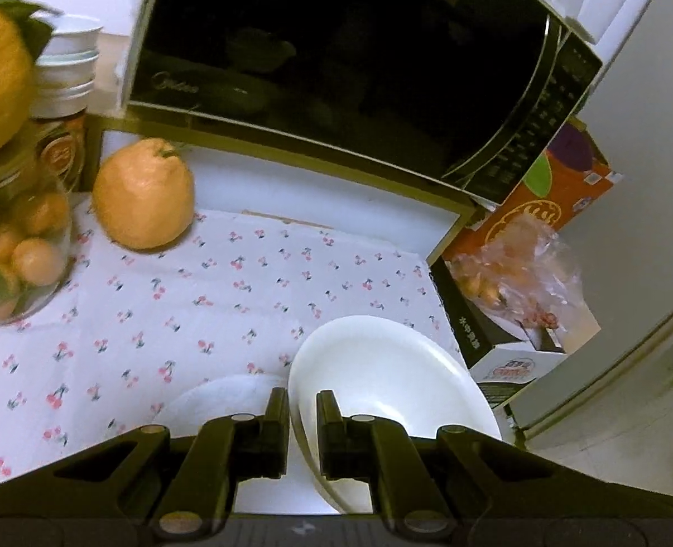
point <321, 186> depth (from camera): 18.8 inches
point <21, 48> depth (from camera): 6.2 inches
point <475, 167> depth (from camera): 17.0 inches
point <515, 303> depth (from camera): 26.6 inches
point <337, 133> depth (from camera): 14.7 inches
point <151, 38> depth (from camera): 10.3 inches
